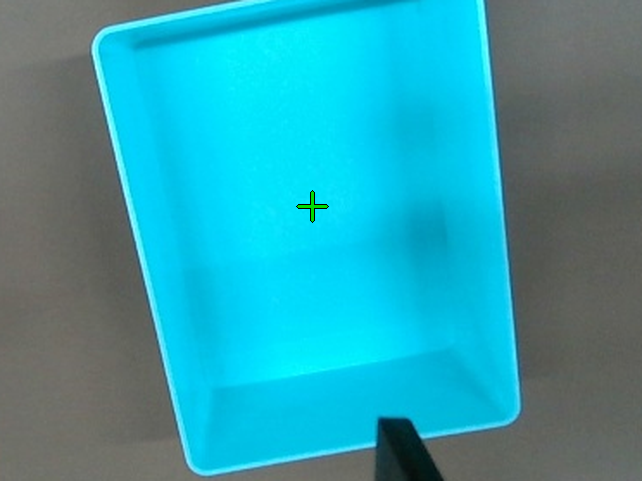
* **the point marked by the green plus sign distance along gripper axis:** 316 millimetres
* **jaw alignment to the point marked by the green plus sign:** right by 73 millimetres; up by 11 millimetres
